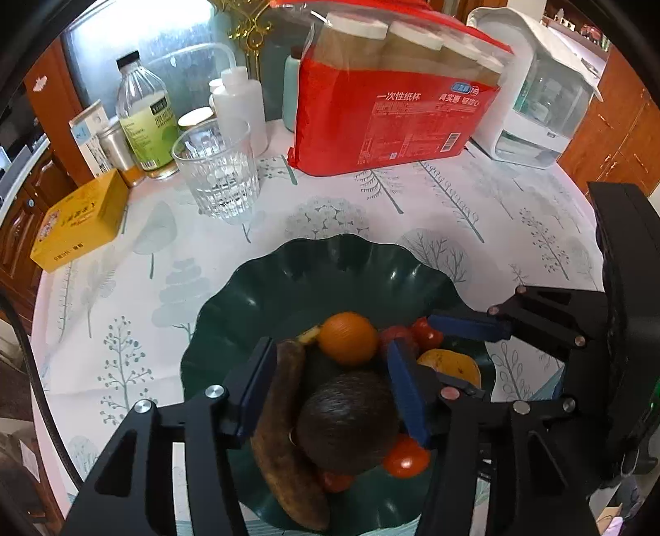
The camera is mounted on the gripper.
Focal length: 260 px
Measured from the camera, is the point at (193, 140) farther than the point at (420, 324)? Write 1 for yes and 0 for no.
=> 1
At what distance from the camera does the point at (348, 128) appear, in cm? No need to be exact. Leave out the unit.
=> 23
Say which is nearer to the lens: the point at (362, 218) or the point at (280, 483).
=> point at (280, 483)
